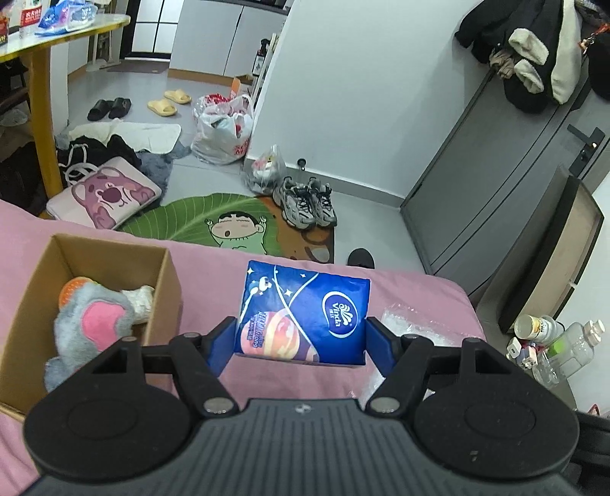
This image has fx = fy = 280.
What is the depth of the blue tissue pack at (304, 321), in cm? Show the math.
Physical span ≈ 4.6 cm
Opposite edges: (298, 361), (313, 271)
Span in pixels = √((313 - 298)² + (361 - 271)²) = 91 px
Depth = focal length × physical span / span in pixels = 280 × 4.6 / 91 = 14.2 cm
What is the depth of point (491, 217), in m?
0.945
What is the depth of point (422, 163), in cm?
133.7
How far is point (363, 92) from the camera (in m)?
1.050
